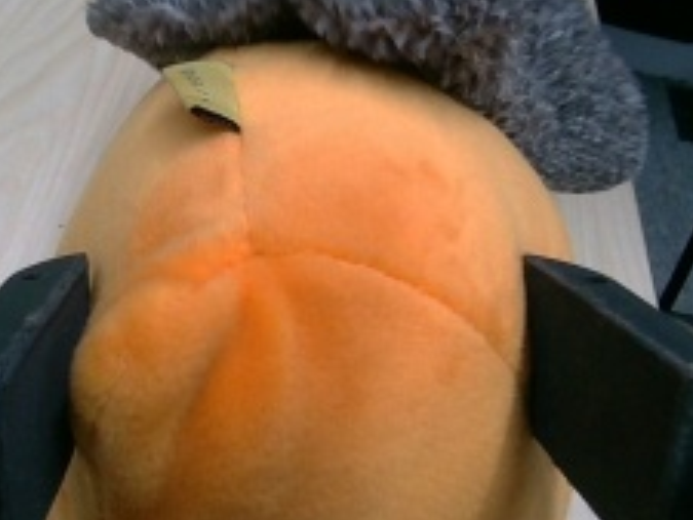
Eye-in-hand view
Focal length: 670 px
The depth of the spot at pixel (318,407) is 7.6 cm.
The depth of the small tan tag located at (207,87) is 9.0 cm.
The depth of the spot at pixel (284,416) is 7.5 cm.
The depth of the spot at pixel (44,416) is 7.3 cm.
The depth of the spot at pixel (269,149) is 8.5 cm.
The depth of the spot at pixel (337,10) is 11.6 cm.
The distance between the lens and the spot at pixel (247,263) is 7.8 cm.
